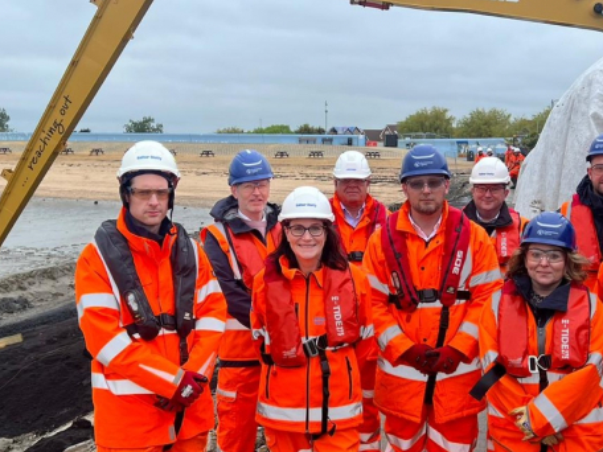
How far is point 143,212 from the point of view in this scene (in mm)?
3139

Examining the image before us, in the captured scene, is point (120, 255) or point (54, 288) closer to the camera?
point (120, 255)

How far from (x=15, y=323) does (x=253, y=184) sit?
884 cm

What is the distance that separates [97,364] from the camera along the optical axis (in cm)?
307

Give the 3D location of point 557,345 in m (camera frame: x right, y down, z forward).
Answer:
(1.11, 0.52, 2.81)

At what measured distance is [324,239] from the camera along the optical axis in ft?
10.6

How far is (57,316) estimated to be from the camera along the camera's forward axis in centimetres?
1172

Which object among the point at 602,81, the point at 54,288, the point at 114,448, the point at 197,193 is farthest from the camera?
the point at 197,193

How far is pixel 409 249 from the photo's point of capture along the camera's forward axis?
347 cm

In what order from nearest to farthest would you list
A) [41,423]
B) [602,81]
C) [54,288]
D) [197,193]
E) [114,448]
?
1. [114,448]
2. [602,81]
3. [41,423]
4. [54,288]
5. [197,193]

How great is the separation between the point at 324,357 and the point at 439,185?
1.07m

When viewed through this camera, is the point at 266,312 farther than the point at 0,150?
No

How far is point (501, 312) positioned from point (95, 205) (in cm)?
2453

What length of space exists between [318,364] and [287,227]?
2.22 ft

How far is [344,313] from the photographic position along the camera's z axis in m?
3.15

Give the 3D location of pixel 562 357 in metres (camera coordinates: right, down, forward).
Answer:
(1.13, 0.57, 2.79)

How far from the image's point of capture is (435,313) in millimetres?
3400

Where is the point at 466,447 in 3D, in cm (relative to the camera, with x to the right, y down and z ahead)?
(82, 111, 326)

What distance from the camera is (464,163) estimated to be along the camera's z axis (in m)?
42.7

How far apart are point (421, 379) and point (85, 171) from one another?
34746 millimetres

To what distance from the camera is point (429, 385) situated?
334 cm

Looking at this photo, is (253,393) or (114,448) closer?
(114,448)

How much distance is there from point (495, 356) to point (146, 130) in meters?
63.1
